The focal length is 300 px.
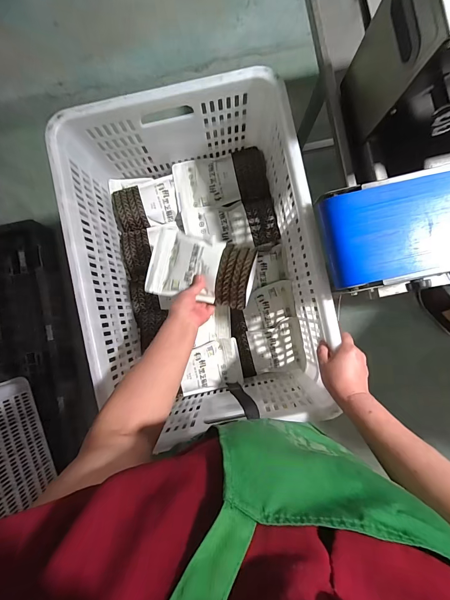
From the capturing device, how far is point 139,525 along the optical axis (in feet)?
0.654

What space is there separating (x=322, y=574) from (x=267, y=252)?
61.3cm

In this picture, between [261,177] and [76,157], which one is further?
[261,177]

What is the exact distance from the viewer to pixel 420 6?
347 millimetres

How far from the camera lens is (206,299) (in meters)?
0.603

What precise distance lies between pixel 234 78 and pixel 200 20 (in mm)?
1031

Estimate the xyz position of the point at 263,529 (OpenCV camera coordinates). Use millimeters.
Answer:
(26, 152, 201)

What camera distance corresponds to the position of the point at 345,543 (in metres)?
0.197

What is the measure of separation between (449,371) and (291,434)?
1163mm

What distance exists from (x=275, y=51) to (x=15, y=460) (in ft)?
5.773

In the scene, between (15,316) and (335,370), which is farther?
(15,316)

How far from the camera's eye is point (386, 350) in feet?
4.120

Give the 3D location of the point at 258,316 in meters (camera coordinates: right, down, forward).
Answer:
(0.082, 0.040, 0.742)

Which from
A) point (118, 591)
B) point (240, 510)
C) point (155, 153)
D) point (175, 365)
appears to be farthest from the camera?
point (155, 153)

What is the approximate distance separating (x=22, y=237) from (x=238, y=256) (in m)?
0.944

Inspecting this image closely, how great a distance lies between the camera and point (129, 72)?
1.190 m

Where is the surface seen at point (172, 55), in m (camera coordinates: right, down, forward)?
(-0.212, -0.985, 1.221)

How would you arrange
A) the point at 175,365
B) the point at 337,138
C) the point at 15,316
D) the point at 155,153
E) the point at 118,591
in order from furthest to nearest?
the point at 15,316, the point at 155,153, the point at 337,138, the point at 175,365, the point at 118,591

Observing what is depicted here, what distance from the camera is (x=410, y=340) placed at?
3.996 feet

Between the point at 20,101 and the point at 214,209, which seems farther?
the point at 20,101

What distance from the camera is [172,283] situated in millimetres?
617

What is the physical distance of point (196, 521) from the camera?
20.2cm

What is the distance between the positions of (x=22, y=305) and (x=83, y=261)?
32.54 inches
